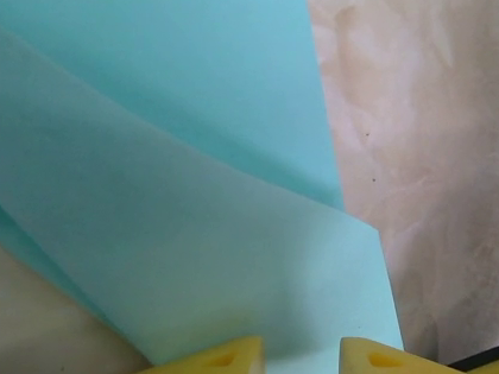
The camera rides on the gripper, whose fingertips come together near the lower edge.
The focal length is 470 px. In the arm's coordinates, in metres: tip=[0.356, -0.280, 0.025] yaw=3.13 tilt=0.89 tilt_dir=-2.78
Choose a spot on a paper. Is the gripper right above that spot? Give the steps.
Paper: pixel (195, 254)
Going straight down, the gripper lands at: (278, 347)
Error right in the picture: about -0.018 m
Error up in the picture: about 0.025 m
Picture right, in the arm's axes = (cos(yaw), sin(yaw)) = (cos(3.13), sin(3.13)) = (-1.000, 0.012)
Picture up, in the arm's axes = (-sin(yaw), cos(yaw)) = (-0.012, -1.000)
Move = error right * picture right + error up * picture up = -0.018 * (-1.000, 0.012) + 0.025 * (-0.012, -1.000) = (0.018, -0.025) m
New position = tip + move = (0.356, -0.280) + (0.018, -0.025) = (0.374, -0.305) m
Length of the move = sqrt(0.018^2 + (-0.025)^2) = 0.031 m
Lined up (within 0.02 m)? 0.031 >= 0.02, so no
